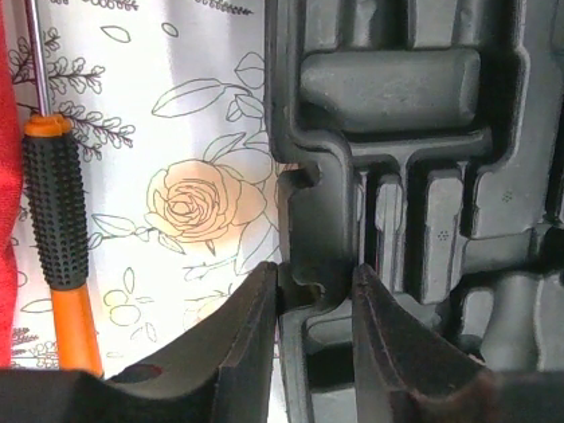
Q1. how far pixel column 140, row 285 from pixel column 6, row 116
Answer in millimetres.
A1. 60 mm

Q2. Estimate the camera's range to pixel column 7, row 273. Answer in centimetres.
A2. 13.9 cm

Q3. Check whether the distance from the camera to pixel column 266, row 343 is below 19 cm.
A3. yes

